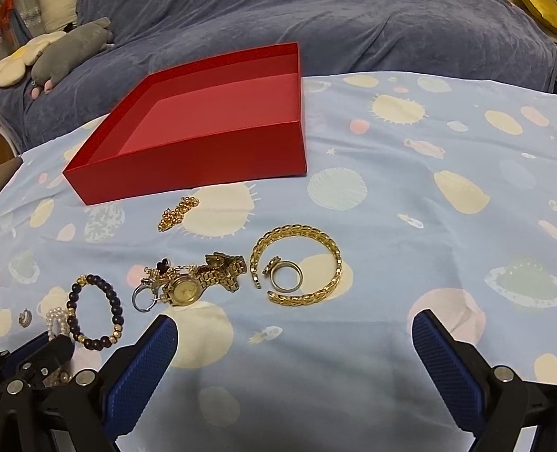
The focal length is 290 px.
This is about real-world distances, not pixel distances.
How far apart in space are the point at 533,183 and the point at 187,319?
31.1 cm

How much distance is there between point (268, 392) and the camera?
134 mm

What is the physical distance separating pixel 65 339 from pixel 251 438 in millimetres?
146

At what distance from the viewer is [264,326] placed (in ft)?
0.526

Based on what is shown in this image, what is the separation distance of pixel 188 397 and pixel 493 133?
36.1cm

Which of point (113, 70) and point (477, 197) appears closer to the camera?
point (477, 197)

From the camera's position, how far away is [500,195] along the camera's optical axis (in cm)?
19.1

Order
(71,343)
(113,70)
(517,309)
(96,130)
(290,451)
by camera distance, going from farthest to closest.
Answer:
(113,70) > (96,130) > (71,343) > (517,309) > (290,451)

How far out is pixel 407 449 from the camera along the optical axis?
0.101 meters

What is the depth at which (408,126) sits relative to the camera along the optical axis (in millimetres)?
265

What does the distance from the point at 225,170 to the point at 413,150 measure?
166mm

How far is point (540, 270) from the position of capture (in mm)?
144

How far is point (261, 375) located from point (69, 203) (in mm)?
288

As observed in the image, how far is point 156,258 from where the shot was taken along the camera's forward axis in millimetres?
206

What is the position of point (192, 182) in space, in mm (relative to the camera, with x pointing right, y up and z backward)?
(-74, 37, -243)

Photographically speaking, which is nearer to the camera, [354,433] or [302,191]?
[354,433]

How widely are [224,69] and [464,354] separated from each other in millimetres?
431

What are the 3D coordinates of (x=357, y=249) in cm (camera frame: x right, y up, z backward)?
(5.1, -1.5, -18.5)

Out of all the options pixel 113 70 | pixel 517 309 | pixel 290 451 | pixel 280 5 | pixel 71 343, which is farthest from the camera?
pixel 280 5

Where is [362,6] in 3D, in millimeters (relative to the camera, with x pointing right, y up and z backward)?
(263, 715, -726)

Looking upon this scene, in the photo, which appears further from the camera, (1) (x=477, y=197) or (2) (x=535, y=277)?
(1) (x=477, y=197)

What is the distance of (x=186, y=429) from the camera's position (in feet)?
0.407

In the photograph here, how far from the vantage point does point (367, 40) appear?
65.7 cm
